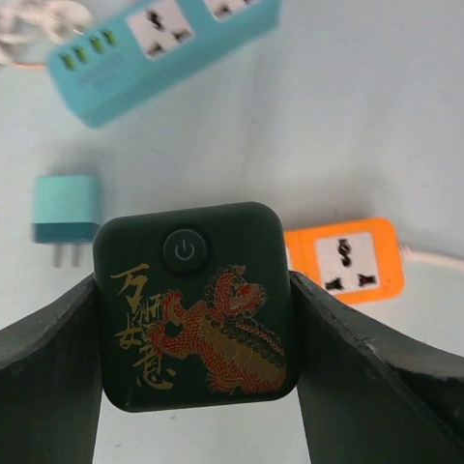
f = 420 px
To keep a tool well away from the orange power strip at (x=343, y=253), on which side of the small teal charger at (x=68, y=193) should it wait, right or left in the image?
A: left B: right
A
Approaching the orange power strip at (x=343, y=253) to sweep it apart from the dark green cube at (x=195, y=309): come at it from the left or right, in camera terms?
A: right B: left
B
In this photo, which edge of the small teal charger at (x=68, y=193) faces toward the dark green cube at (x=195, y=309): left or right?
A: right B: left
A
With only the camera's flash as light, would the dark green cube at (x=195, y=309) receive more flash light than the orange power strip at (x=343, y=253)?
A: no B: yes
B
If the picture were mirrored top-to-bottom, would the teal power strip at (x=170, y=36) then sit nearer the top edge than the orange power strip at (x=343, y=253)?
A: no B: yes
A
